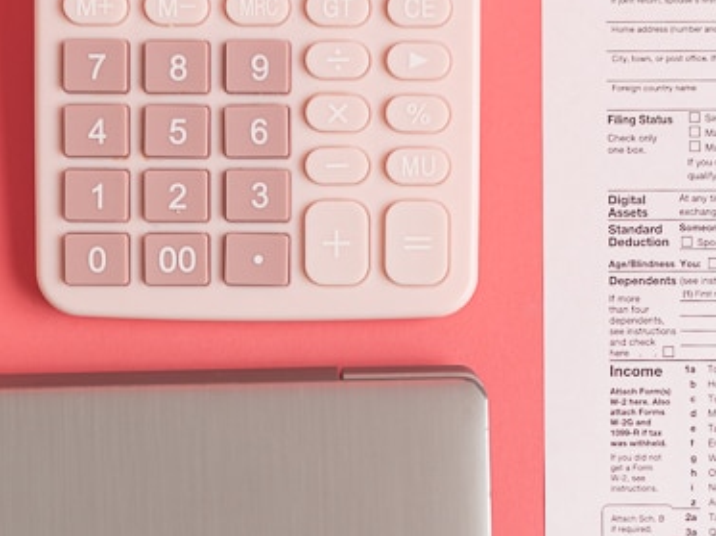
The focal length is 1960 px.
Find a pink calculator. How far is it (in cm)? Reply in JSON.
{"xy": [256, 37], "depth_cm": 52.8}
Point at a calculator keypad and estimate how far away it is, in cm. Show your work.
Position in the image: (265, 145)
Edges: (43, 168), (473, 121)
Apparent size = sqrt((473 - 43)^2 + (168 - 121)^2) = 433 px
Real size: about 11.6 cm
Depth = focal length * real size / apparent size = 1960 * 11.6 / 433 = 52.5 cm
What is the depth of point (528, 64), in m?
0.55
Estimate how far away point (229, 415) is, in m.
0.52
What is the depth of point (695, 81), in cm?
55.1
